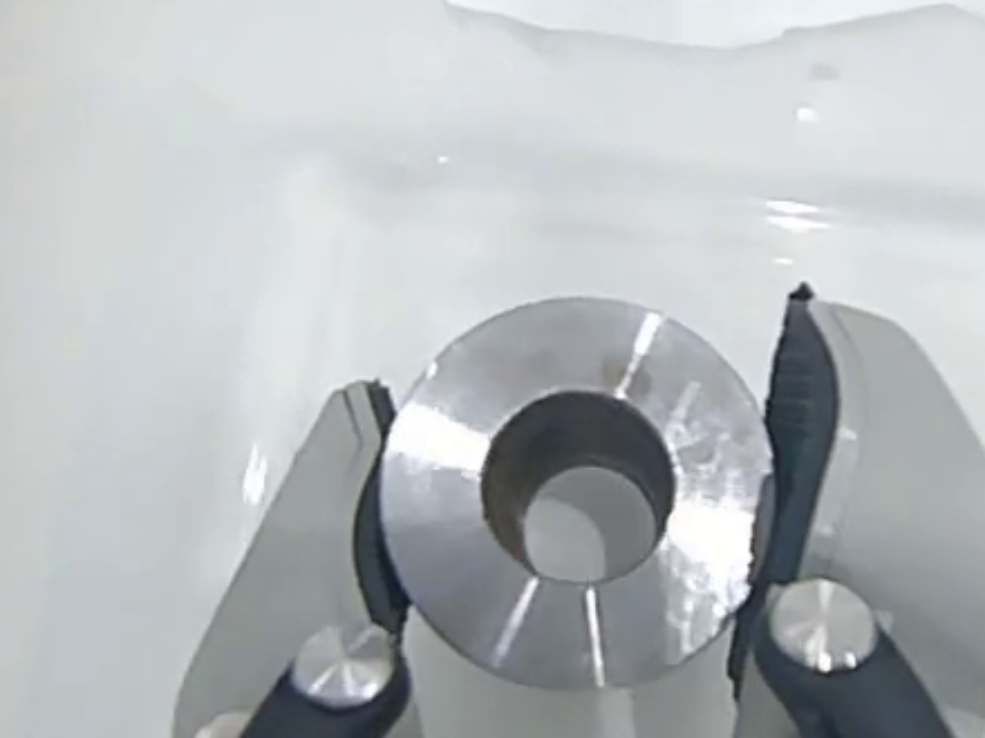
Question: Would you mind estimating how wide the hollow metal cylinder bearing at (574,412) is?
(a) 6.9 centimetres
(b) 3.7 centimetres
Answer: b

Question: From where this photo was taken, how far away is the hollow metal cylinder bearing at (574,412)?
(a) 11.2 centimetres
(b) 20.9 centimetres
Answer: a

